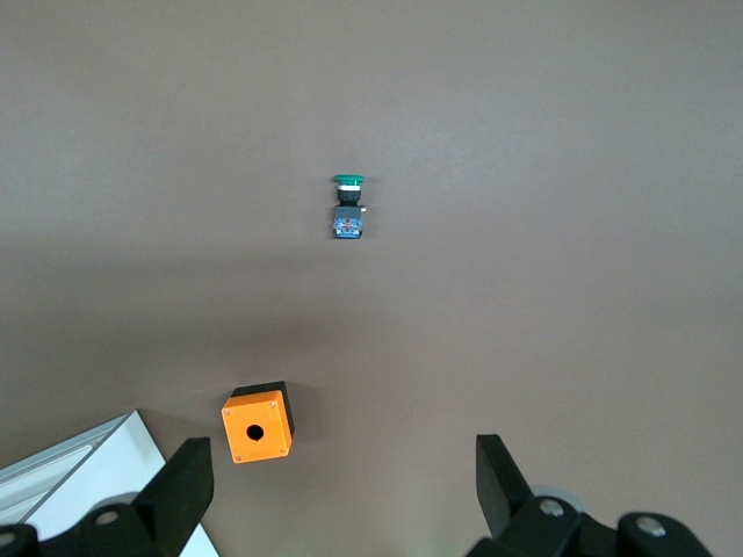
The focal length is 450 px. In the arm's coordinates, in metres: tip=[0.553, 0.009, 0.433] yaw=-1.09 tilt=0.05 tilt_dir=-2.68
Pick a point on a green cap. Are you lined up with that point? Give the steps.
Green cap: pixel (344, 179)
Going straight down, the gripper lands at: (362, 270)
Gap right in the picture ≈ -0.020 m
Gap up in the picture ≈ 0.118 m
Picture right, in the arm's axes = (cos(yaw), sin(yaw)) = (cos(-1.09), sin(-1.09)) = (0.462, -0.887)
Picture up, in the arm's axes = (-sin(yaw), cos(yaw)) = (0.887, 0.462)
Move = gap right × picture right + gap up × picture up = -0.020 × (0.462, -0.887) + 0.118 × (0.887, 0.462) = (0.095, 0.072) m
Goal = tip + move = (0.553, 0.009) + (0.095, 0.072) = (0.648, 0.081) m
Distance to move = √(0.095² + 0.072²) = 0.119 m
Lined up (within 0.02 m)? 0.119 ≥ 0.02, so no
